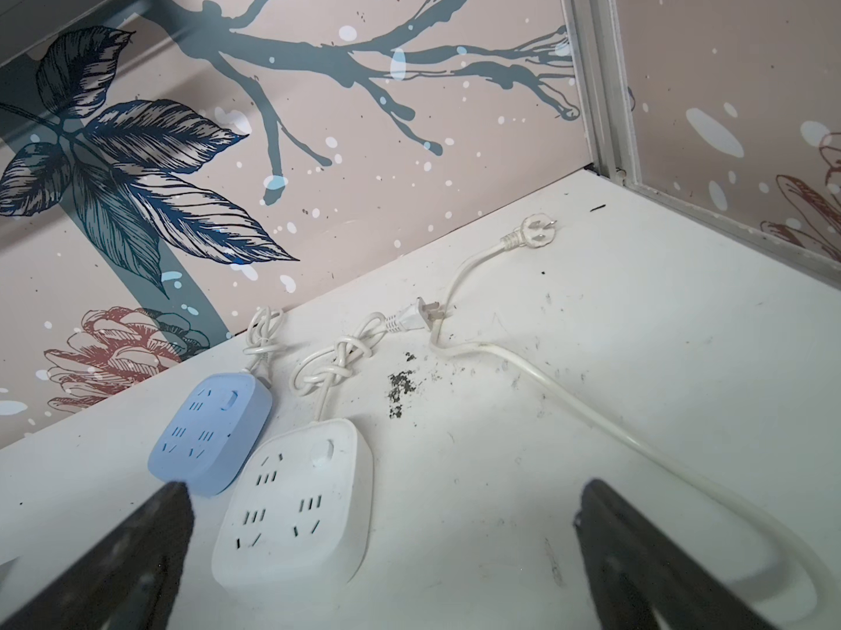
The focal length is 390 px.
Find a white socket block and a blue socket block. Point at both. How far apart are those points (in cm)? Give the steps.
White socket block: pixel (293, 512), depth ≈ 24.3 cm
Blue socket block: pixel (209, 433), depth ≈ 34.0 cm
Gap across the image ≈ 9.6 cm
Depth gap = 34.0 − 24.3 = 9.7 cm
Straight-line distance = √(gap across the image² + depth gap²) = √(9.6² + 9.7²) = 13.6 cm
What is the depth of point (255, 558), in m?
0.230
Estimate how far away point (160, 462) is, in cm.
34.3
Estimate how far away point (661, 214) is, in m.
0.358
